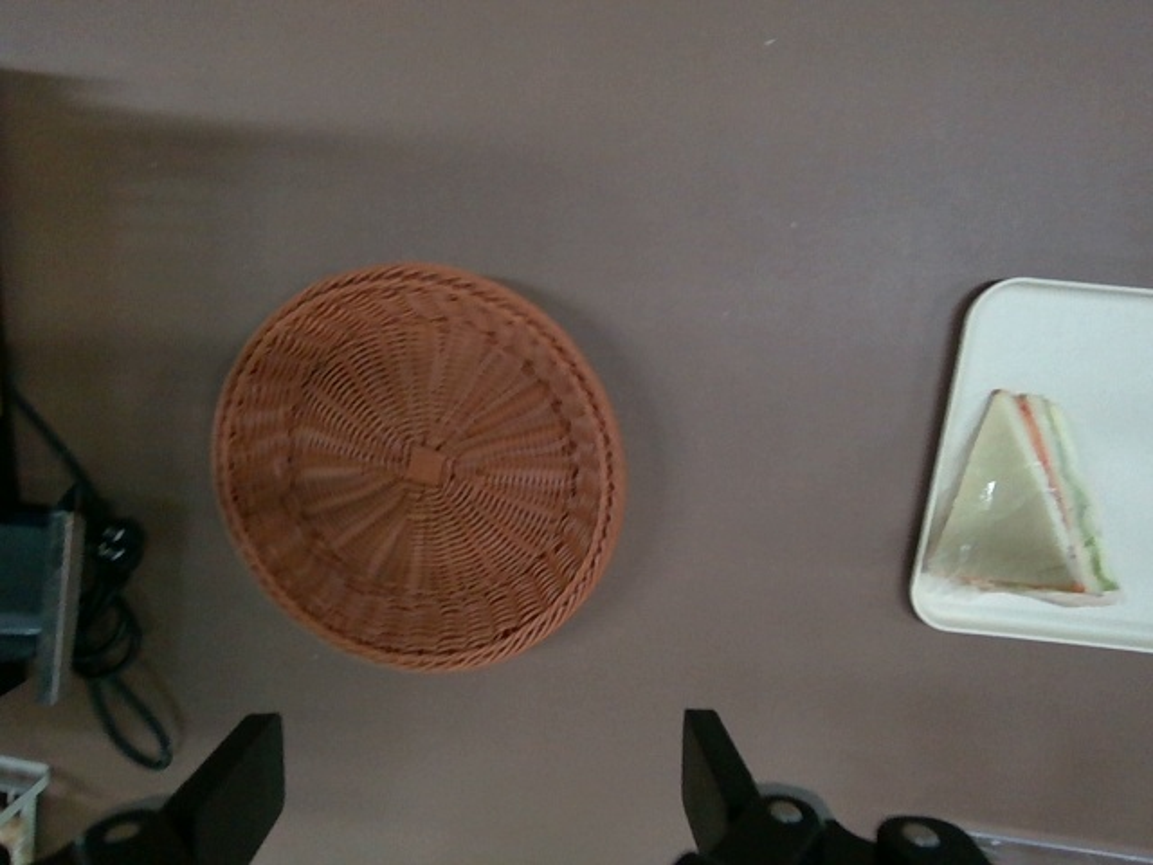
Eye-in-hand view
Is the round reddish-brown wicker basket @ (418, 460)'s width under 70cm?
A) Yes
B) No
A

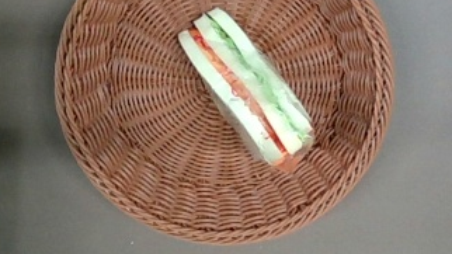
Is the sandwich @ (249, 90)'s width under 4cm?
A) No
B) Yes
A

